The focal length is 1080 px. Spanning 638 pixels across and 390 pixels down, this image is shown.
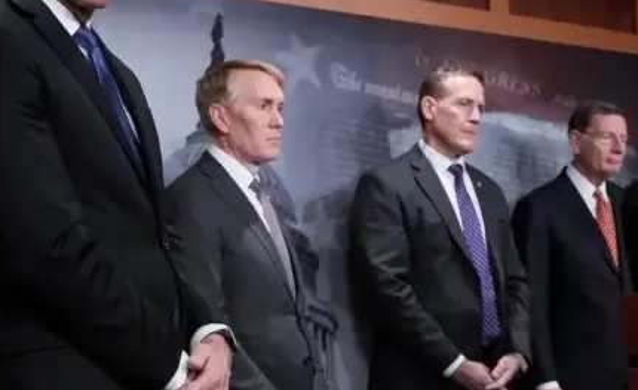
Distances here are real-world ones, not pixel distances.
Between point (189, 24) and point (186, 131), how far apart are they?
318mm

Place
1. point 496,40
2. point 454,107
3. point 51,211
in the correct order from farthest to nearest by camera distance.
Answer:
point 496,40
point 454,107
point 51,211

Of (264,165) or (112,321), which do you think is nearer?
(112,321)

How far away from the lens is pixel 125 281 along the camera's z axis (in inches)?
55.5

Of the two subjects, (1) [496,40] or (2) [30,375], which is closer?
(2) [30,375]

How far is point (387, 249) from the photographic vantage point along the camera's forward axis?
2941 mm

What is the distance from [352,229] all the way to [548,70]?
1.23 meters

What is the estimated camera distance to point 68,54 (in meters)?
1.47

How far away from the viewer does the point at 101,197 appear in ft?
4.75

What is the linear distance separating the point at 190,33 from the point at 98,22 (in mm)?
289

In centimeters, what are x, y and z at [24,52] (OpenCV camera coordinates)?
(-38, -18, 141)

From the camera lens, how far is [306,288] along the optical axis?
324cm

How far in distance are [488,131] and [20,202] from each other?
2.60 m

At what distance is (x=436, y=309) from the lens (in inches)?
115

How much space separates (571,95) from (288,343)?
1915mm

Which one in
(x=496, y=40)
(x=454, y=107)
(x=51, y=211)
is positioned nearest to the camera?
(x=51, y=211)

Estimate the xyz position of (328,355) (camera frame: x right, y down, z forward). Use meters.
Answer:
(0.03, 0.48, 3.27)

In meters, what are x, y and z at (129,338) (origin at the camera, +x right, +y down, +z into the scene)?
(-0.24, 0.18, 1.39)

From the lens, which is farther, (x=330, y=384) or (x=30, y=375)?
(x=330, y=384)

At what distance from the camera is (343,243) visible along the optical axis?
3371mm

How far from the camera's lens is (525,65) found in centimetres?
387

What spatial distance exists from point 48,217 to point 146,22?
6.09 feet

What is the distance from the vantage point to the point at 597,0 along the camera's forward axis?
416cm
